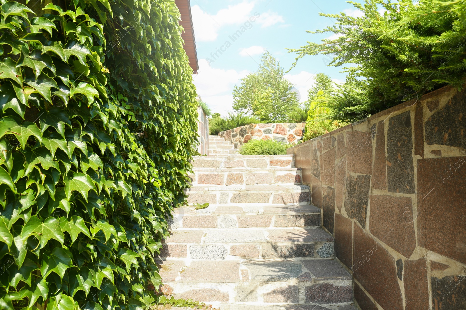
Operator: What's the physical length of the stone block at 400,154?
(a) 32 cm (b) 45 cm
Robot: (b) 45 cm
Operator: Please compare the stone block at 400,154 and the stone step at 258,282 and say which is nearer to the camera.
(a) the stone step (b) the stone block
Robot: (b) the stone block
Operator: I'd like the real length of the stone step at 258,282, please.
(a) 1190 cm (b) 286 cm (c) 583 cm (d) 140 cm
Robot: (d) 140 cm
